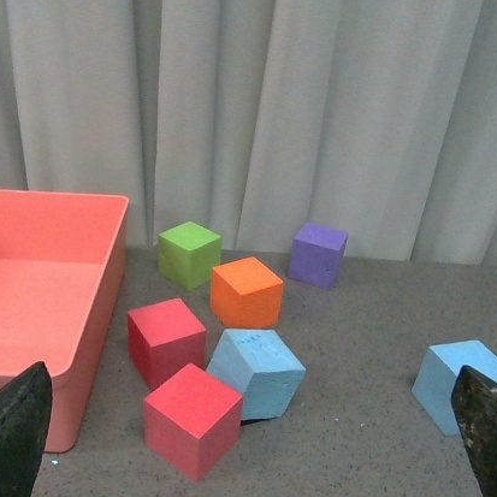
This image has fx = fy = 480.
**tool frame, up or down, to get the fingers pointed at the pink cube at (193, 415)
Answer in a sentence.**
To aim directly at the pink cube at (193, 415), the end effector must shift, in its own frame, down.

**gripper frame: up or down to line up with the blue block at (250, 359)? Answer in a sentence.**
In the gripper's frame, the vertical direction toward the blue block at (250, 359) is down.

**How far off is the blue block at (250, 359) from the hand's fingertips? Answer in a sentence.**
From the fingertips, the distance to the blue block at (250, 359) comes to 320 mm.

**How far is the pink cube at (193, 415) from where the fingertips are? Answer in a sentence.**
From the end effector fingertips to the pink cube at (193, 415) it is 287 mm.

